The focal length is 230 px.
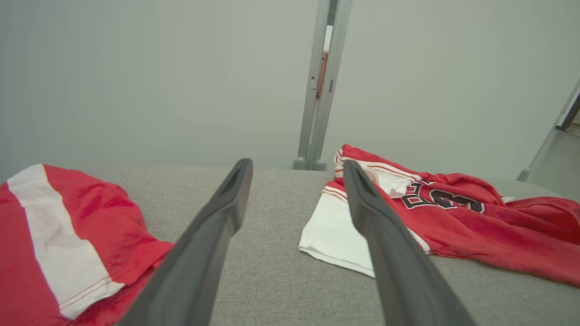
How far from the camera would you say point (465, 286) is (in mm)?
239

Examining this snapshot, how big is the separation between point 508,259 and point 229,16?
69.8cm

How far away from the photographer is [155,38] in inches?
21.53

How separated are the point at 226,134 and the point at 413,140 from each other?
629mm

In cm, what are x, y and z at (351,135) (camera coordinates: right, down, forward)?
(20.4, -9.0, 74.0)

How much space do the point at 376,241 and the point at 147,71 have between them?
0.701m

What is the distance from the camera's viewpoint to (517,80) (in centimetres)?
71.8

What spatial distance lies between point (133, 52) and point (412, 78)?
782 mm

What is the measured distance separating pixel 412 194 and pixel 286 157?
1.513 feet

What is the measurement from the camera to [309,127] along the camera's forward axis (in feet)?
2.366

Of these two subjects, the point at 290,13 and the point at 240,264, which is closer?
the point at 240,264

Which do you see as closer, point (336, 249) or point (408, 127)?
point (336, 249)

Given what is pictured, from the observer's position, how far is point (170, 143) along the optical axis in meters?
0.684

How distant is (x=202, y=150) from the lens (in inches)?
27.93

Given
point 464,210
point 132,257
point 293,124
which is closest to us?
point 132,257

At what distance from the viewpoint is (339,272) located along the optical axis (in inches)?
9.39

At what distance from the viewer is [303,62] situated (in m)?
0.625

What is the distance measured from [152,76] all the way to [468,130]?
3.392 feet

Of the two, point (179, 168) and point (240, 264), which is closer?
point (240, 264)

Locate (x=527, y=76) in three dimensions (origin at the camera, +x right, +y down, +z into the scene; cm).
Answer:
(81.1, -29.3, 71.8)

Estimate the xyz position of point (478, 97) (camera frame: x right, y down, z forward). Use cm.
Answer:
(63.6, -22.1, 73.1)

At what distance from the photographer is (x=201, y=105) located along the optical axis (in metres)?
0.642

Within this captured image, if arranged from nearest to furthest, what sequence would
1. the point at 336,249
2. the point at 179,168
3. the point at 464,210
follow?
the point at 336,249 < the point at 464,210 < the point at 179,168
